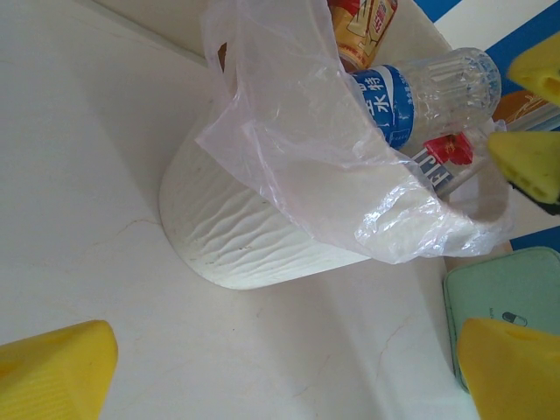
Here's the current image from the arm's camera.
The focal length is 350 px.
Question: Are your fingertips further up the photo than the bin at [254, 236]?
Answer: No.

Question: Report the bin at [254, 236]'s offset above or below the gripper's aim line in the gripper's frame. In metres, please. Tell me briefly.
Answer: Move 0.081 m down.

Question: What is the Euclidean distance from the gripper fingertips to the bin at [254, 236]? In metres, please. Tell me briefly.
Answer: That's about 0.212 m.

